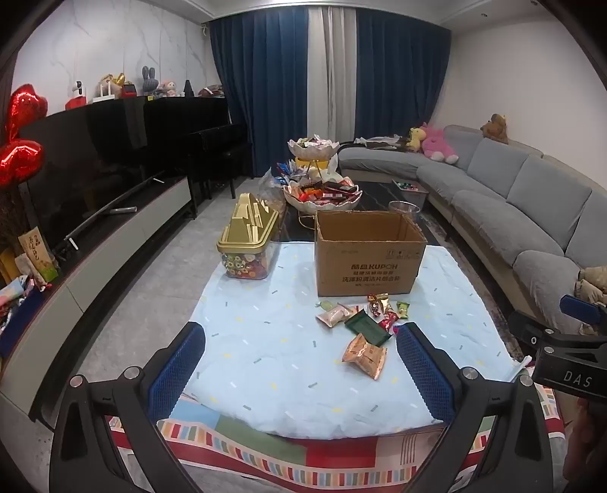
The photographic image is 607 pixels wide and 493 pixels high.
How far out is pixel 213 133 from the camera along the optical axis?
168.8 centimetres

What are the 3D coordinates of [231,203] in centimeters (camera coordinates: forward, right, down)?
(210.5, -65.5, -51.5)

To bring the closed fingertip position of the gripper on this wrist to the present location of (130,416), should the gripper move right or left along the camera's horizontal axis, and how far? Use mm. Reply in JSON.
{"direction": "left", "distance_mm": 50}

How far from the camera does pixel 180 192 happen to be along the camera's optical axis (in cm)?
157.8

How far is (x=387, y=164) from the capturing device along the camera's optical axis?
1915mm

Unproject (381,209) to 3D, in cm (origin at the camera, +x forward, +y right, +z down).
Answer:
(94.7, 34.8, -20.9)

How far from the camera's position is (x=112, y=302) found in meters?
0.987

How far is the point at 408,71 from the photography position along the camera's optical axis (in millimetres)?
1910

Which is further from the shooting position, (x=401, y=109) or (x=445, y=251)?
(x=401, y=109)

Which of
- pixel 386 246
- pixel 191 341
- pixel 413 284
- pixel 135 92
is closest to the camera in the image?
pixel 191 341

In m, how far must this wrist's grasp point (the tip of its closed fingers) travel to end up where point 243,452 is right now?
0.283

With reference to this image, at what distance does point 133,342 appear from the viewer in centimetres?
83.3

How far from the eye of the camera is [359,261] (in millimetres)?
465

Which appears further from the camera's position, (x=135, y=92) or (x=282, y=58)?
(x=282, y=58)

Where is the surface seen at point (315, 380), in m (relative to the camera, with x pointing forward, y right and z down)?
(0.359, 0.024, 0.210)

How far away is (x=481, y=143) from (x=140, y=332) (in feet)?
9.875

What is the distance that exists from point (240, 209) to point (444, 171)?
71.49 inches

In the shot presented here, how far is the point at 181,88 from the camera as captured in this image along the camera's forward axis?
64.79 inches

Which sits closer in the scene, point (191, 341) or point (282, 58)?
point (191, 341)

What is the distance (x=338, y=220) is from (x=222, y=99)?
8.858ft

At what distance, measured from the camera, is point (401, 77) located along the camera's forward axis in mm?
1977

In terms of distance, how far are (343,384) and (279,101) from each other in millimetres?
2815

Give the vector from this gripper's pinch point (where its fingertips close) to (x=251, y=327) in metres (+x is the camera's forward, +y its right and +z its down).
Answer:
(0.327, -0.101, 0.108)

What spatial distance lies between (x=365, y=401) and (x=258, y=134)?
9.364ft

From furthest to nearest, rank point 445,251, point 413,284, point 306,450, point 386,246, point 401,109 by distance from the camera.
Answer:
point 401,109 → point 445,251 → point 413,284 → point 386,246 → point 306,450

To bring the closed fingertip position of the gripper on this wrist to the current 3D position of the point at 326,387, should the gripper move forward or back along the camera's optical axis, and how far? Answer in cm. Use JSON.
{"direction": "forward", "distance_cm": 21.8}

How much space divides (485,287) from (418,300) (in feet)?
3.239
